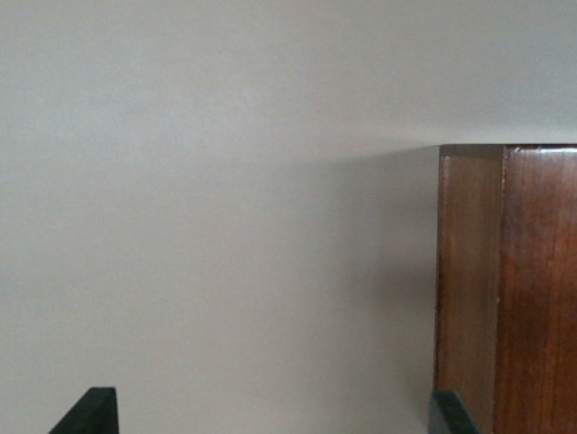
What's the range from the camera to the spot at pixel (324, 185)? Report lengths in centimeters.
I'd say 59.4 centimeters.

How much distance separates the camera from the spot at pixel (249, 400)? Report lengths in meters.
That's 0.632 meters.

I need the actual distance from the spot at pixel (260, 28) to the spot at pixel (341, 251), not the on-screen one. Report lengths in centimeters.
Roughly 26.2 centimeters in a straight line.

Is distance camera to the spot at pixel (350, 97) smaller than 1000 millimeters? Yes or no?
yes

